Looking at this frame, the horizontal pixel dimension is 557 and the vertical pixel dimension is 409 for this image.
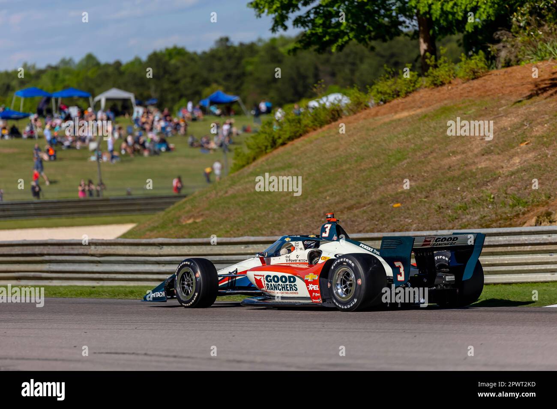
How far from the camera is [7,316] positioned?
32.9 ft

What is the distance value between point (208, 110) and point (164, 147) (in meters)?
23.2

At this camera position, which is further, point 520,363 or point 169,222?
point 169,222

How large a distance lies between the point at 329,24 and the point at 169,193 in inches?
585

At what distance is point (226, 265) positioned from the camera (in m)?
13.8

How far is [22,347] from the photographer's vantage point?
23.9 feet

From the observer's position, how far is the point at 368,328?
7773mm

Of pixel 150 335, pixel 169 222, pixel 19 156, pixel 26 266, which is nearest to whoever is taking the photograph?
pixel 150 335

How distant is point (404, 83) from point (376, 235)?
13023 mm

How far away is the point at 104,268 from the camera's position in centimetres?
1455

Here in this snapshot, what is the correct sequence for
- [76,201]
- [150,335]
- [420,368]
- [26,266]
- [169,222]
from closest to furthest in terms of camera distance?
[420,368], [150,335], [26,266], [169,222], [76,201]

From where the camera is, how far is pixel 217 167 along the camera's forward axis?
4216cm

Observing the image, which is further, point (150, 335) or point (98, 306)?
point (98, 306)

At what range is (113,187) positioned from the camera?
39.7 metres

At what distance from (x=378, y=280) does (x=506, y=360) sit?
295 cm

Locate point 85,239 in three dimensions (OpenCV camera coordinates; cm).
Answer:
(-376, 69, 1459)

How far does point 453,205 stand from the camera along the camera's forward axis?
16391mm

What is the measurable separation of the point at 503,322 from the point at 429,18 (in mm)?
20724

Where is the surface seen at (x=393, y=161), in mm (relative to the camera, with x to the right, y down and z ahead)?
(3084, -1159, 20109)

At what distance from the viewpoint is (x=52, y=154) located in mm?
46719

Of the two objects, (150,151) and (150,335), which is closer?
(150,335)

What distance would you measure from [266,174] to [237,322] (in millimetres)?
14646

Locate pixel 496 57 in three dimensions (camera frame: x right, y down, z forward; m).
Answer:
(7.17, -4.83, 24.61)
